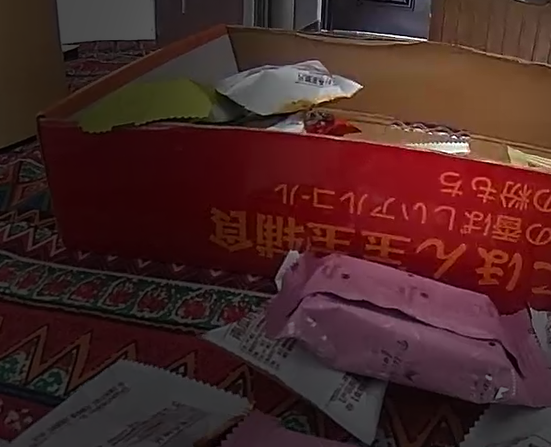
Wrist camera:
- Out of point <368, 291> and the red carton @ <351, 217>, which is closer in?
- Point <368, 291>.
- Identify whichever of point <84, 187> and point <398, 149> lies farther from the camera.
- Point <84, 187>.
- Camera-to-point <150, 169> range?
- 250 mm.
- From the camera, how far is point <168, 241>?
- 268 mm.
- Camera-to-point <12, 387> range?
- 206 mm.
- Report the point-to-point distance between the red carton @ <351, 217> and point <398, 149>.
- 35 mm.
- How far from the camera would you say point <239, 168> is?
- 237 mm.
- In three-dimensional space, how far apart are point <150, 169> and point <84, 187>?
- 39 mm.
